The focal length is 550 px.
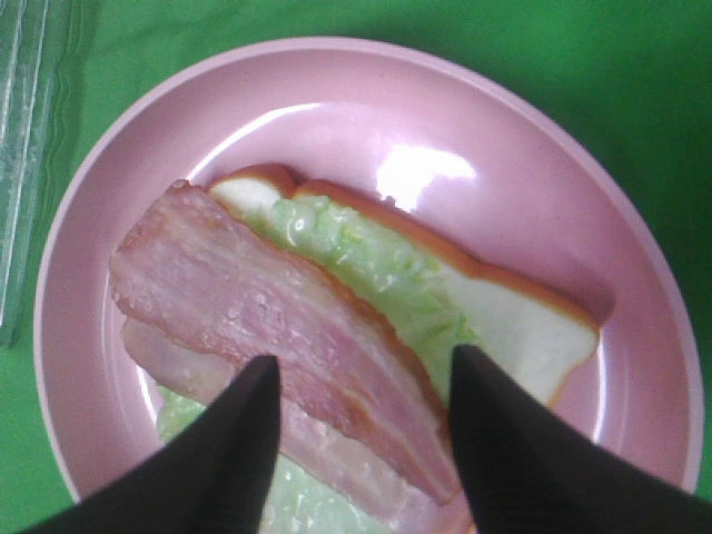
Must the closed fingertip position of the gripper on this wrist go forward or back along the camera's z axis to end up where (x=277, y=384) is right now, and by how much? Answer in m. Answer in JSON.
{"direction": "back", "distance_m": 0.019}

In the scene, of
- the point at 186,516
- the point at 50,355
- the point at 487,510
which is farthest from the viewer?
the point at 50,355

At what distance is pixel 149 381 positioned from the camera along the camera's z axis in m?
0.21

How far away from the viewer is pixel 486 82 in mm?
144

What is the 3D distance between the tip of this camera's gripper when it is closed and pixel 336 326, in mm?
47

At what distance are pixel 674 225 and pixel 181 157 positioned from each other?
0.16m

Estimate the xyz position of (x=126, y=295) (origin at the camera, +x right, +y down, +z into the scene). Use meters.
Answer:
(-0.077, 0.016, 0.188)

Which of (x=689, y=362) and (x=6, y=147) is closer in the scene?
(x=689, y=362)

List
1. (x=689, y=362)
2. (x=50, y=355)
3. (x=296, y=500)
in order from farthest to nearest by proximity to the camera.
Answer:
(x=50, y=355), (x=296, y=500), (x=689, y=362)

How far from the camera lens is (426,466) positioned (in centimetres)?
15.9

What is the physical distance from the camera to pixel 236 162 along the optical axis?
0.19m

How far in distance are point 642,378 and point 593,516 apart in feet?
0.34

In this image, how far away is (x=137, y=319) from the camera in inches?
7.40

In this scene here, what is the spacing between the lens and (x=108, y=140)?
0.18 m

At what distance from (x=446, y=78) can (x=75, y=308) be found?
154 millimetres

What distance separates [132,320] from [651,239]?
15.9 centimetres

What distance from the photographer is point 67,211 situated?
0.19m

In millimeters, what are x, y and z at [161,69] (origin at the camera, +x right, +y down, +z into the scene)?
(-71, -65, 206)

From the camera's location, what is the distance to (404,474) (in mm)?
161

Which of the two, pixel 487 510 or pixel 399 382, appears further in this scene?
pixel 399 382

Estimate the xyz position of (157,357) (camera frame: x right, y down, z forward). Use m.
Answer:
(-0.066, 0.037, 0.187)

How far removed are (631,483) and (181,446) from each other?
61 millimetres

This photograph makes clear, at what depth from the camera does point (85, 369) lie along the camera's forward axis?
21.0 cm

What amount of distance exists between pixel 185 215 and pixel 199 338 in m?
0.04

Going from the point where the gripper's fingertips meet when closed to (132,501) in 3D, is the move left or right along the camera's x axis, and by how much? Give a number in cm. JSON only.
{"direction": "left", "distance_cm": 2.7}

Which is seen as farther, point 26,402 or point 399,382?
point 26,402

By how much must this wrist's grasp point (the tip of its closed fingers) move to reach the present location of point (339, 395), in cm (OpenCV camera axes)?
(-0.5, 1.3, 4.5)
